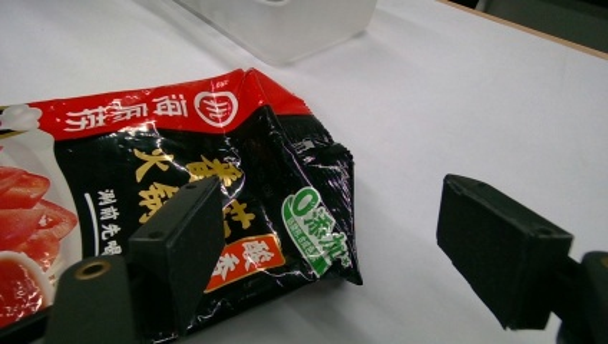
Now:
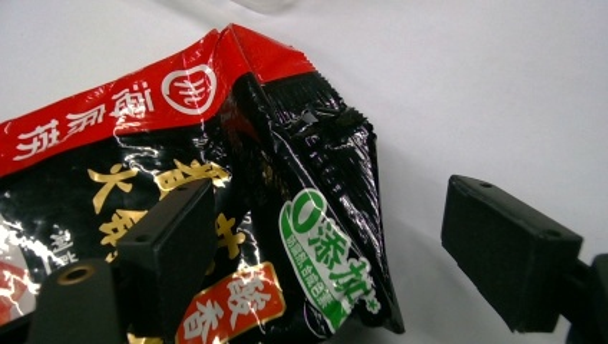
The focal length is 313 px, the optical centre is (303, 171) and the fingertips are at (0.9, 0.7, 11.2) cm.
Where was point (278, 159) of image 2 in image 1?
[284, 166]
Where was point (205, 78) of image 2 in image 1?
[228, 102]
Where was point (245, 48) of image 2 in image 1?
[264, 87]
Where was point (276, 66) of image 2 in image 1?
[284, 105]
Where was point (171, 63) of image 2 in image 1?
[201, 85]
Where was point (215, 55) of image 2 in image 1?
[240, 87]
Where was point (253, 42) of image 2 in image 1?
[268, 84]
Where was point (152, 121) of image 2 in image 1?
[185, 124]
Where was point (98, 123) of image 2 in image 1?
[142, 117]
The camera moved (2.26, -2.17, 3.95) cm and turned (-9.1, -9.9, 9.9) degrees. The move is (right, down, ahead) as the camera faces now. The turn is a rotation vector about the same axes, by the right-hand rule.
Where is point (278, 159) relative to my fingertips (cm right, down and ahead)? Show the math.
Match in image 1: (284, 166)
Lens distortion: small
With the camera's turn undone = (284, 166) rotated by (9.1, 9.9, -9.9) degrees = (333, 114)
Parallax in x = 333 - 278 = 55 px
Pixels from centre = 333 - 303 = 30 px
Depth = (focal length × move right - pixels from centre × move ahead) / parallax = (313 × 2.26 - 30 × 3.95) / 55 = (707.38 - 118.5) / 55 = 588.88 / 55 = 10.7 cm
Right of the camera = (x - centre x) × depth / focal length = (278 - 303) × 10.7 / 313 = -0.9 cm
Down from the camera = (y - centre y) × depth / focal length = (159 - 171) × 10.7 / 313 = -0.4 cm
Offset = (right, down, depth) - fingertips = (-0.9, -0.4, 10.7) - (0.9, 0.7, 11.2) = (-1.8, -1.1, -0.5) cm
Would closing now pinch that exact spot? maybe
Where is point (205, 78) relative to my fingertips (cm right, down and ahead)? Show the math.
Match in image 1: (228, 102)
Lens distortion: small
With the camera's turn undone = (228, 102) rotated by (9.1, 9.9, -9.9) degrees = (266, 60)
Parallax in x = 266 - 205 = 61 px
Pixels from centre = 266 - 303 = -37 px
Depth = (focal length × move right - pixels from centre × move ahead) / parallax = (313 × 2.26 - (-37) × 3.95) / 61 = (707.38 - (-146.15)) / 61 = 853.53 / 61 = 14.0 cm
Right of the camera = (x - centre x) × depth / focal length = (205 - 303) × 14.0 / 313 = -4.4 cm
Down from the camera = (y - centre y) × depth / focal length = (78 - 171) × 14.0 / 313 = -4.2 cm
Offset = (right, down, depth) - fingertips = (-4.4, -4.2, 14.0) - (0.9, 0.7, 11.2) = (-5.3, -4.9, 2.8) cm
Would closing now pinch that exact spot? no
